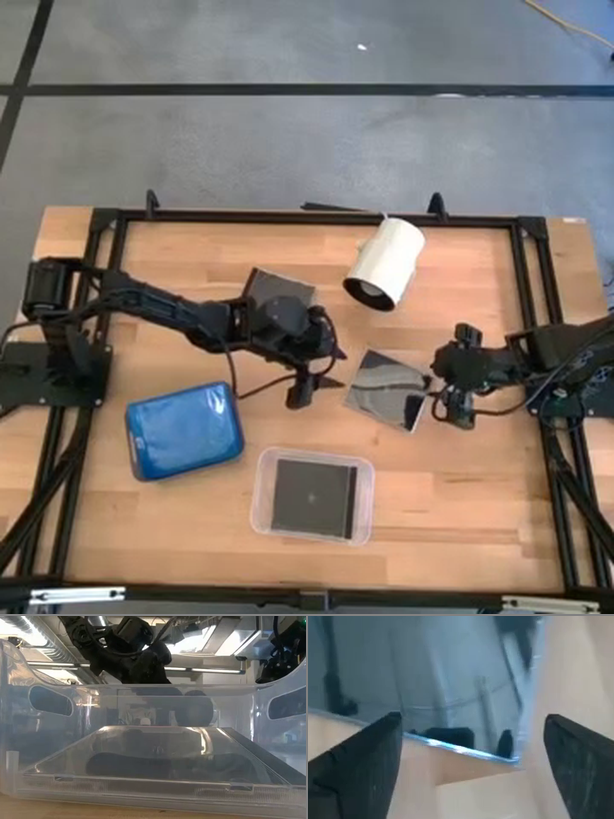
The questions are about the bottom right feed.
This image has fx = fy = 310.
What is the lateral distance, with direction, from the gripper tips to the case at (x=427, y=625)? Use a full sentence. The left/right displacement of the case at (x=427, y=625) relative to the tool tip is 19 mm left.
After a 200 mm push forward along its pointing axis, is the end effector still shy of the case at (x=427, y=625)? Answer yes or no. no
